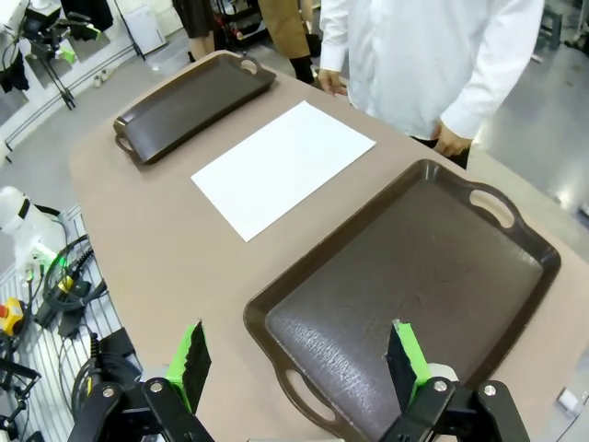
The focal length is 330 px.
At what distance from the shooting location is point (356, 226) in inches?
18.74

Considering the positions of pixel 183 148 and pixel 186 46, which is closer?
pixel 183 148

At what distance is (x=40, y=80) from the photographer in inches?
111.33

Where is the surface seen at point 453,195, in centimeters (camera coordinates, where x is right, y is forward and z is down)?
(24.8, 48.6, -5.2)

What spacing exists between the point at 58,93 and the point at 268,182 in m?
4.161

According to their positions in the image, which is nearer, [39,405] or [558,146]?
[39,405]

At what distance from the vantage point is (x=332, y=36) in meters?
0.729

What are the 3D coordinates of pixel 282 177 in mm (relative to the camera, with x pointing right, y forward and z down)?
(-24, 581, -91)

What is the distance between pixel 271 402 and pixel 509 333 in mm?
316

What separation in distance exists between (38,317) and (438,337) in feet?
2.868

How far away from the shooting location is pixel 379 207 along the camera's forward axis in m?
0.488

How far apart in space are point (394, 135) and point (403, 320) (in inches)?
13.92

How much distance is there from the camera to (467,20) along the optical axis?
1.532 feet

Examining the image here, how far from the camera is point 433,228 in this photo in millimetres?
462

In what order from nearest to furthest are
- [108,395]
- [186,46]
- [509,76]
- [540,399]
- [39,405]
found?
[108,395] < [540,399] < [509,76] < [39,405] < [186,46]

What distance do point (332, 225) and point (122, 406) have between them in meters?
0.443

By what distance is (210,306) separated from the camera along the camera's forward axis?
46.8cm

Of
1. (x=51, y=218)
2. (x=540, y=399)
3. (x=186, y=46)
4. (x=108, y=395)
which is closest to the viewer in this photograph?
(x=108, y=395)

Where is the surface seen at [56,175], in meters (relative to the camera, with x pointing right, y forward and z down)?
(-2.115, 2.361, -0.469)

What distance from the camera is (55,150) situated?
262.4cm

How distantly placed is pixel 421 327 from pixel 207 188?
438 millimetres

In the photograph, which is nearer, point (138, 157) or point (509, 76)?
point (509, 76)

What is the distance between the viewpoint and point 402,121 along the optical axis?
0.717 meters
